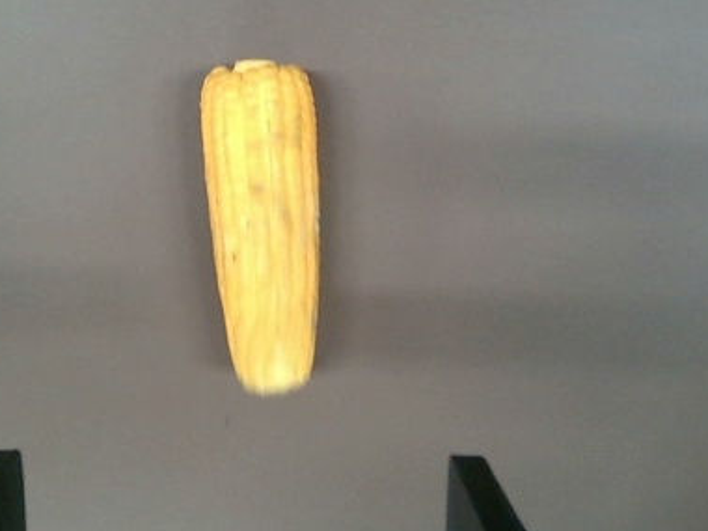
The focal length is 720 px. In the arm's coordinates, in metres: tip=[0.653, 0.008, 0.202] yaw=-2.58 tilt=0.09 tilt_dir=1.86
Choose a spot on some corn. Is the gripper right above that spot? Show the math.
Corn: at (265, 226)
Spot straight below the gripper: (270, 271)
Error right in the image ~ -0.002 m
Error up in the image ~ 0.021 m
Image right, in the arm's axes = (cos(yaw), sin(yaw)) = (cos(-2.58), sin(-2.58)) = (-0.846, -0.533)
Image up, in the arm's axes = (-sin(yaw), cos(yaw)) = (0.533, -0.846)
Move = error right * image right + error up * image up = -0.002 * (-0.846, -0.533) + 0.021 * (0.533, -0.846) = (0.013, -0.017) m
Target = tip + move = (0.653, 0.008) + (0.013, -0.017) = (0.666, -0.009) m
Length of the move = sqrt(0.013**2 + (-0.017)**2) = 0.021 m
Lined up (within 0.02 m)? 0.021 >= 0.02, so no
